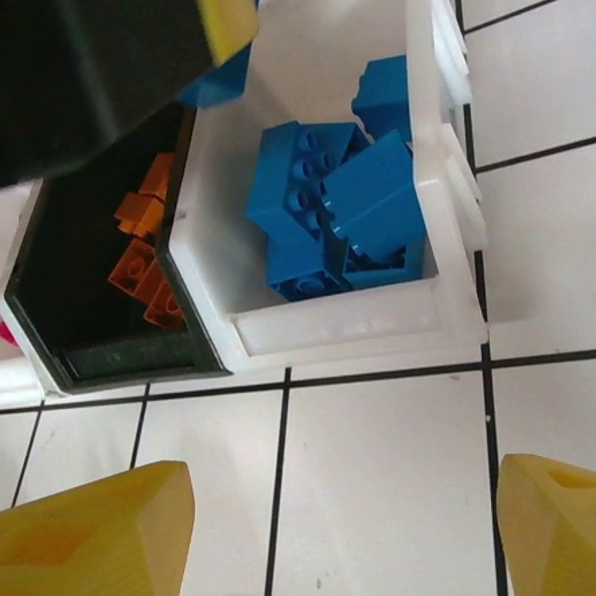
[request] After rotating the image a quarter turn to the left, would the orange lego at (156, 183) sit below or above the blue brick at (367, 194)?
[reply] below
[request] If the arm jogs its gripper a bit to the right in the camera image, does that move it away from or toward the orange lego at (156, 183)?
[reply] away from
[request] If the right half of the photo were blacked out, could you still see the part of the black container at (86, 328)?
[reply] yes
